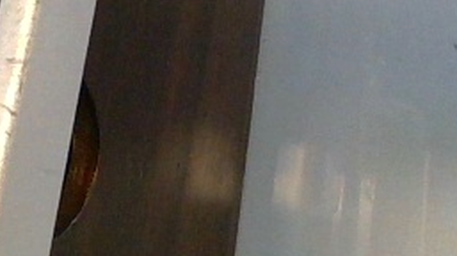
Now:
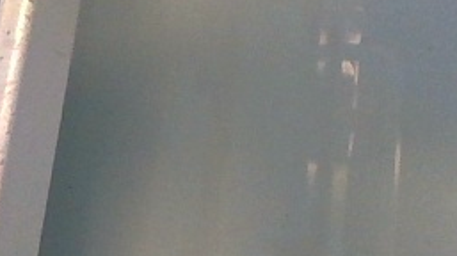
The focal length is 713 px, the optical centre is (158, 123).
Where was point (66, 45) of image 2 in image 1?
moved
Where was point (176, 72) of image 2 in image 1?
out of view
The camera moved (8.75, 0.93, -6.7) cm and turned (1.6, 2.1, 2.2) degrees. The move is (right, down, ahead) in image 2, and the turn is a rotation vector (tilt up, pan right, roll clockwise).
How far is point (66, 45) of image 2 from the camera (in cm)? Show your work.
Match in image 1: it moved, so can't triangulate
Estimated depth ~ 10.4 cm
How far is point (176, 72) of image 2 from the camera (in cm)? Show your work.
Match in image 1: out of view, so can't triangulate
Estimated depth ~ 30.1 cm
